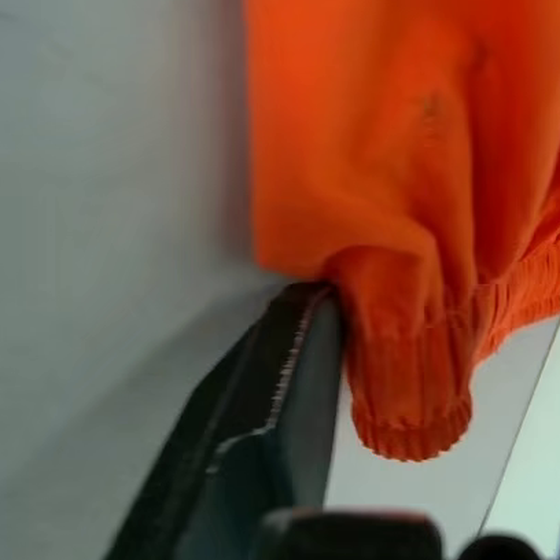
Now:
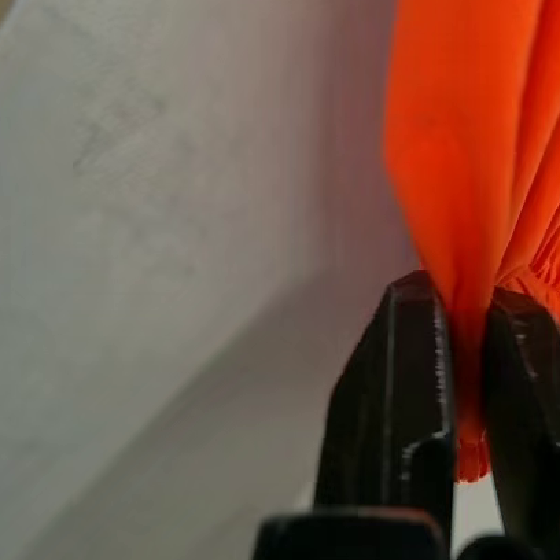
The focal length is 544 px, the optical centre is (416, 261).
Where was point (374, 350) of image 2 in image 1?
on the gripper
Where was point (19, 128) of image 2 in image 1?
out of view
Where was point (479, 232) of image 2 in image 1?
moved
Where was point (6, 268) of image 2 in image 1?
out of view
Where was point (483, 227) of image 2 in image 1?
moved
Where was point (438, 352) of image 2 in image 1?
on the gripper
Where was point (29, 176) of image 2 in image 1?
out of view
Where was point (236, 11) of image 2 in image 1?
out of view
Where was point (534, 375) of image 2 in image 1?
on the gripper
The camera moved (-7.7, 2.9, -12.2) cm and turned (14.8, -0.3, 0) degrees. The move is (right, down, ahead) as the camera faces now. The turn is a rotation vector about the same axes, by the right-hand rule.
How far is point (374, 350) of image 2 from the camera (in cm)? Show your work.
In image 1: it moves with the camera, so can't triangulate
Depth: about 7.0 cm
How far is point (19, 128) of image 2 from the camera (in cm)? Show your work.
In image 1: out of view, so can't triangulate
Depth: about 6.2 cm
